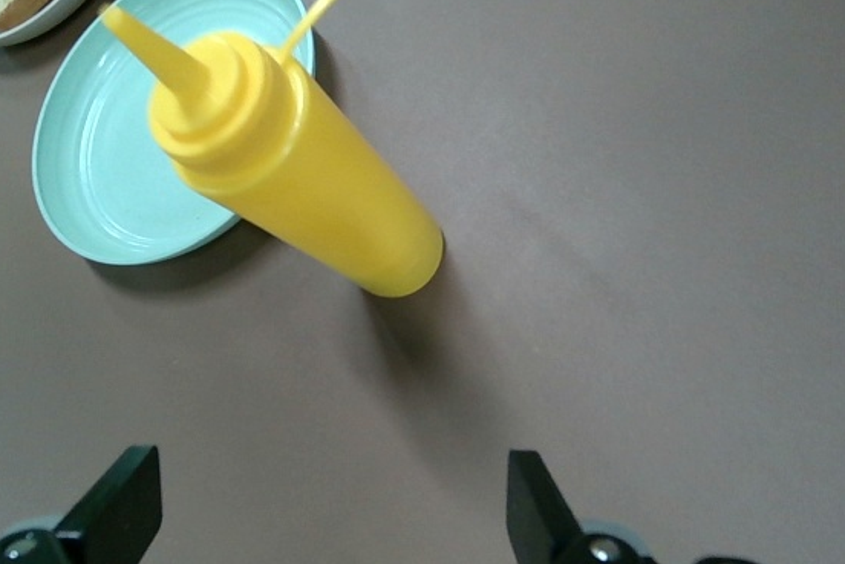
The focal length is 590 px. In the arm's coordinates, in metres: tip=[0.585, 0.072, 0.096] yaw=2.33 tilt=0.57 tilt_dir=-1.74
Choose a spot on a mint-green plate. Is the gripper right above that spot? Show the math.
Mint-green plate: at (100, 175)
Spot straight below the gripper: (436, 458)
Gap right in the image ≈ -0.208 m
Gap up in the image ≈ 0.169 m
Image right, in the arm's axes = (cos(yaw), sin(yaw)) = (cos(2.33), sin(2.33)) = (-0.688, 0.725)
Image up, in the arm's axes = (-sin(yaw), cos(yaw)) = (-0.725, -0.688)
Move = gap right × image right + gap up × image up = -0.208 × (-0.688, 0.725) + 0.169 × (-0.725, -0.688) = (0.021, -0.267) m
New position = tip + move = (0.585, 0.072) + (0.021, -0.267) = (0.606, -0.195) m
Distance to move = √(0.021² + (-0.267)²) = 0.268 m
Lined up (within 0.02 m)? 0.268 ≥ 0.02, so no
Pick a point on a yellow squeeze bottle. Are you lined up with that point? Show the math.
Yellow squeeze bottle: at (293, 169)
Spot straight below the gripper: (436, 458)
Gap right in the image ≈ -0.001 m
Gap up in the image ≈ 0.076 m
Image right, in the arm's axes = (cos(yaw), sin(yaw)) = (cos(2.33), sin(2.33)) = (-0.688, 0.725)
Image up, in the arm's axes = (-sin(yaw), cos(yaw)) = (-0.725, -0.688)
Move = gap right × image right + gap up × image up = -0.001 × (-0.688, 0.725) + 0.076 × (-0.725, -0.688) = (-0.054, -0.053) m
New position = tip + move = (0.585, 0.072) + (-0.054, -0.053) = (0.531, 0.019) m
Distance to move = √((-0.054)² + (-0.053)²) = 0.076 m
Lined up (within 0.02 m)? 0.076 ≥ 0.02, so no
